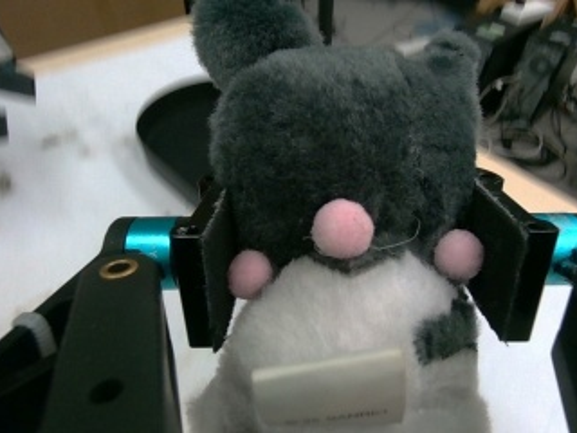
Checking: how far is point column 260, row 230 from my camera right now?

I'd say 0.09 m.

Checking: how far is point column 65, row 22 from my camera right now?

I'd say 1.62 m.

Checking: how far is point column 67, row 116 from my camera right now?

I'd say 0.44 m.

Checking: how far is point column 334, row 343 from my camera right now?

I'd say 0.07 m.

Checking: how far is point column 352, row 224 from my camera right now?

I'd say 0.08 m.

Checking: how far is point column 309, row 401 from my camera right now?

I'd say 0.07 m.

